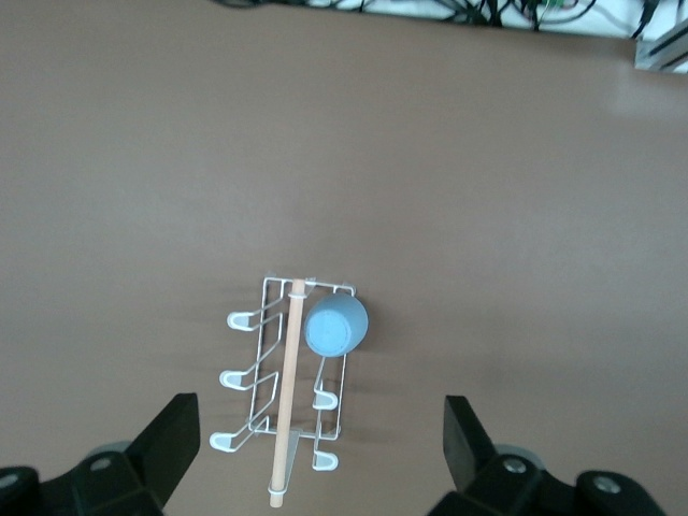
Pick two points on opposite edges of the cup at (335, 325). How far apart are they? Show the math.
True size ≈ 6.6 cm
Edges: (315, 305), (356, 346)
Size in the image = √((356 − 315)² + (346 − 305)²) = 58 px
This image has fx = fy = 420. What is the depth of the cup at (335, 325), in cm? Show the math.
Distance = focal length × true size / size in the image = 420 × 6.6 / 58 = 47.8 cm
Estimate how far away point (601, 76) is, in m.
0.62
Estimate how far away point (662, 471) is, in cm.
63.1
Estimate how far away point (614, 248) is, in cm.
62.6
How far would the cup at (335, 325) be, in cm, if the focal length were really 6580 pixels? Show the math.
Distance = focal length × true size / size in the image = 6580 × 6.6 / 58 = 748.8 cm
